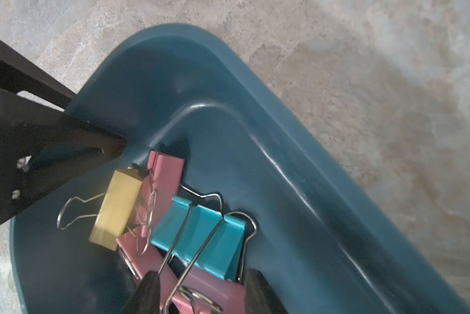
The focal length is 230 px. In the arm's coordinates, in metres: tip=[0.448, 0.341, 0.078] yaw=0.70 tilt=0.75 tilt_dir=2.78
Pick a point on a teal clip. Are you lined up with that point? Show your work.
Teal clip: pixel (217, 259)
Spot straight below the gripper: (230, 258)
Offset right in the image ≈ -0.007 m
Offset up in the image ≈ -0.001 m
Image right, in the arm's axes = (cos(yaw), sin(yaw)) = (cos(0.70), sin(0.70)) = (0.765, 0.644)
Image up, in the arm's axes = (-sin(yaw), cos(yaw)) = (-0.644, 0.765)
Move = offset right × image right + offset up × image up = -0.007 × (0.765, 0.644) + (-0.001) × (-0.644, 0.765) = (-0.005, -0.005) m
New position = tip + move = (0.448, 0.341) + (-0.005, -0.005) = (0.443, 0.336) m
Length of the move = √((-0.005)² + (-0.005)²) = 0.007 m
Lined up (within 0.02 m)? 0.007 < 0.02, so yes
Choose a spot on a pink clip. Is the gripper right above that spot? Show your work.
Pink clip: pixel (161, 181)
Spot straight below the gripper: (230, 258)
Offset right in the image ≈ -0.047 m
Offset up in the image ≈ 0.039 m
Image right, in the arm's axes = (cos(yaw), sin(yaw)) = (cos(0.70), sin(0.70)) = (0.765, 0.644)
Image up, in the arm's axes = (-sin(yaw), cos(yaw)) = (-0.644, 0.765)
Move = offset right × image right + offset up × image up = -0.047 × (0.765, 0.644) + 0.039 × (-0.644, 0.765) = (-0.061, 0.000) m
New position = tip + move = (0.448, 0.341) + (-0.061, 0.000) = (0.387, 0.341) m
Length of the move = √((-0.061)² + 0.000²) = 0.061 m
Lined up (within 0.02 m)? 0.061 ≥ 0.02, so no
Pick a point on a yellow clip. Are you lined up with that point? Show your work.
Yellow clip: pixel (122, 194)
Spot straight below the gripper: (230, 258)
Offset right in the image ≈ -0.076 m
Offset up in the image ≈ 0.031 m
Image right, in the arm's axes = (cos(yaw), sin(yaw)) = (cos(0.70), sin(0.70)) = (0.765, 0.644)
Image up, in the arm's axes = (-sin(yaw), cos(yaw)) = (-0.644, 0.765)
Move = offset right × image right + offset up × image up = -0.076 × (0.765, 0.644) + 0.031 × (-0.644, 0.765) = (-0.078, -0.025) m
New position = tip + move = (0.448, 0.341) + (-0.078, -0.025) = (0.370, 0.316) m
Length of the move = √((-0.078)² + (-0.025)²) = 0.082 m
Lined up (within 0.02 m)? 0.082 ≥ 0.02, so no
